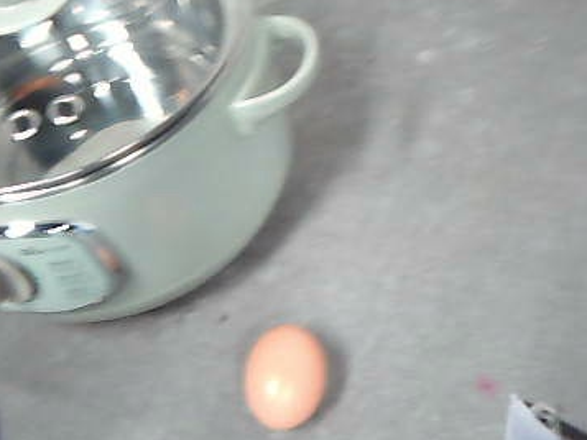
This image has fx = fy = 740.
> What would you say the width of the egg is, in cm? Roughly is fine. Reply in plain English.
The physical width of the egg comes out to 4 cm.
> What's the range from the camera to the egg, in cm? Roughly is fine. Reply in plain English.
Relative to the camera, the egg sits at a depth of 39 cm.
